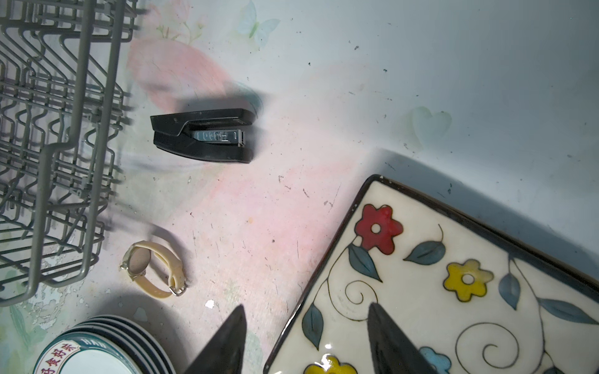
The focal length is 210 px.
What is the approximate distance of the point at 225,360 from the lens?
0.235 feet

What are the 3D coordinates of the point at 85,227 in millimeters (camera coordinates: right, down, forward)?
(-276, 40, 267)

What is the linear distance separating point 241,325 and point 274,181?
0.482 feet

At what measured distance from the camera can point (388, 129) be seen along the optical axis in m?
0.200

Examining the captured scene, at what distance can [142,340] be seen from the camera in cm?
23.2

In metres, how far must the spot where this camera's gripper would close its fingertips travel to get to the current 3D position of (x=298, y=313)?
0.114

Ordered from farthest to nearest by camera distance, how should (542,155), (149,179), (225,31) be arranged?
(149,179) → (225,31) → (542,155)

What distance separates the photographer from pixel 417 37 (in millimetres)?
192

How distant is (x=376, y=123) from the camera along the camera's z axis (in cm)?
20.1

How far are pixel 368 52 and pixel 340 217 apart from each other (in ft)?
0.492

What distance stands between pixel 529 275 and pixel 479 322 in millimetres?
51

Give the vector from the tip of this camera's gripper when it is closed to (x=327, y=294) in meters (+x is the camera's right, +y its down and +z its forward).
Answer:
(0.022, 0.034, 0.096)

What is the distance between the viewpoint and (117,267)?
264mm

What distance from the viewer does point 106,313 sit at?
0.271 metres

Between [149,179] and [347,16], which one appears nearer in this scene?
[347,16]

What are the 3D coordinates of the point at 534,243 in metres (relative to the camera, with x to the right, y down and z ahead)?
(0.203, 0.040, 0.184)

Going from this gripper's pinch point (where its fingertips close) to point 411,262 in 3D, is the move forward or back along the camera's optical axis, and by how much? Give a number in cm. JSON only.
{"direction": "forward", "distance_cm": 8.2}

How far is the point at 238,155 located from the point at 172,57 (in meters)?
0.143

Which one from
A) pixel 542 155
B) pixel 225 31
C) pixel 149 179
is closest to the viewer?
pixel 542 155

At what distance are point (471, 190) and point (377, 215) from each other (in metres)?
0.091

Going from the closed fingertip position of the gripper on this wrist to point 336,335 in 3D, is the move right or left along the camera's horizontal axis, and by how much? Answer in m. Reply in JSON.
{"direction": "right", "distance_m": 0.031}

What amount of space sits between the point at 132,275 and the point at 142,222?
0.187ft

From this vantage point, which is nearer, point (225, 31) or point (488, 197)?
point (488, 197)

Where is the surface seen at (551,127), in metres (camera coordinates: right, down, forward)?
(0.210, -0.053, 0.177)

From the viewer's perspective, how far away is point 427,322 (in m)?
0.177

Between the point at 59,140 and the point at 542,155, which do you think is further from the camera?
the point at 59,140

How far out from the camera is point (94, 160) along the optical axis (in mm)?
253
